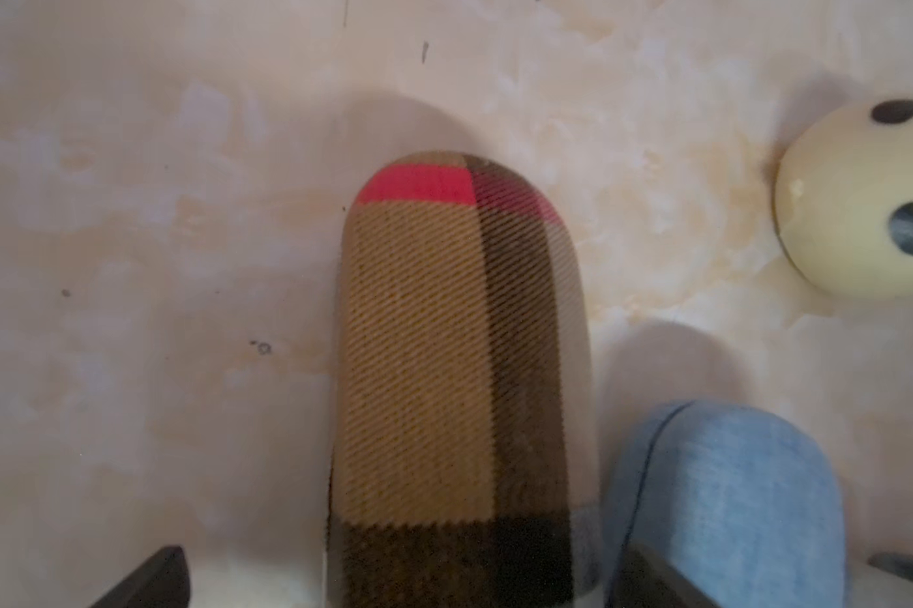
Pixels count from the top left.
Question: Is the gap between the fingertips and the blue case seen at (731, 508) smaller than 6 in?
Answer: Yes

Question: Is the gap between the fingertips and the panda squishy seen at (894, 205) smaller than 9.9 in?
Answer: Yes

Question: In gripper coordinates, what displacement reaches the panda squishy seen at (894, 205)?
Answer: Right 6.1 in, up 2.2 in, forward 3.0 in

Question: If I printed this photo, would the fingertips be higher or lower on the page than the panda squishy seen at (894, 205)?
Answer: Lower

